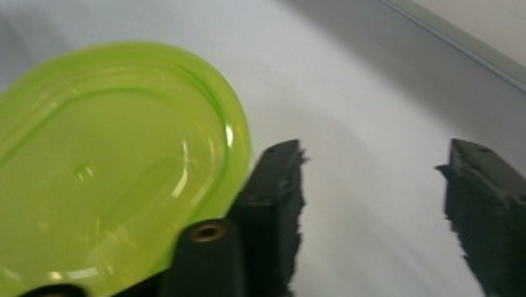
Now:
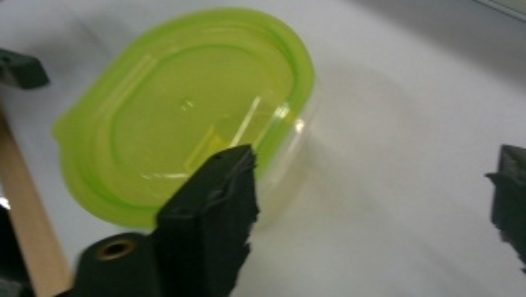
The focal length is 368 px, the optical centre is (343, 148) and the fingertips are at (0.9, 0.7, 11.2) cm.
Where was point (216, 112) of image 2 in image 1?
[121, 181]
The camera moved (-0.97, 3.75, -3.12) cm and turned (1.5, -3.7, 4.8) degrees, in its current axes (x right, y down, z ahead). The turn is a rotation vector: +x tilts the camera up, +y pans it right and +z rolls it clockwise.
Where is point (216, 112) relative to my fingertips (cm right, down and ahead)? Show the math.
Match in image 1: (121, 181)
Lens distortion: small
Without the rotation = (121, 181) rotated by (-1.5, 3.7, -4.8) degrees = (155, 206)
Shift in y = 206 - 112 = 94 px
Pixels from centre = 206 - 148 = 58 px
Depth = (focal length · move down - pixels from centre · move ahead) / shift = (368 · 3.75 - 58 · (-3.12)) / 94 = (1380 - (-180.96)) / 94 = 1560.96 / 94 = 16.6 cm
Right of the camera = (x - centre x) · depth / focal length = (216 - 343) · 16.6 / 368 = -5.7 cm
Down from the camera = (y - centre y) · depth / focal length = (112 - 148) · 16.6 / 368 = -1.6 cm
Offset = (right, down, depth) - fingertips = (-5.7, -1.6, 16.6) - (0.9, 0.7, 11.2) = (-6.6, -2.3, 5.4) cm
Is that point where the fingertips would close? no
